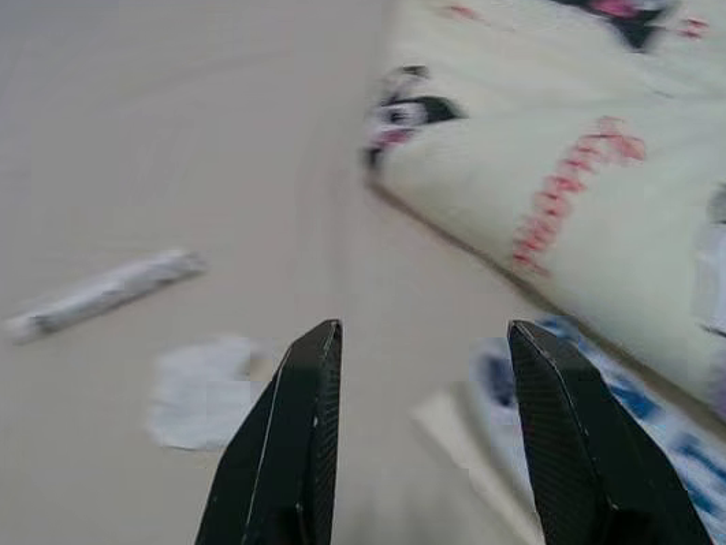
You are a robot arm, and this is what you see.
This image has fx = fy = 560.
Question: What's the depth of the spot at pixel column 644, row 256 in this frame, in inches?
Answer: It's 15.2 in away.

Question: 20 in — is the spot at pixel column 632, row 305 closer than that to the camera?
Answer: Yes

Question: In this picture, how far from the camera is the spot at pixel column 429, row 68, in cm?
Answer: Its depth is about 57.4 cm.

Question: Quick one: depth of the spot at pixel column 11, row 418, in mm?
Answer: Somewhere near 405 mm.

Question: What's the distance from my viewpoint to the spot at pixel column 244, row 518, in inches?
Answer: Its depth is about 2.6 in.

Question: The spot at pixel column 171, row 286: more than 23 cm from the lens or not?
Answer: Yes

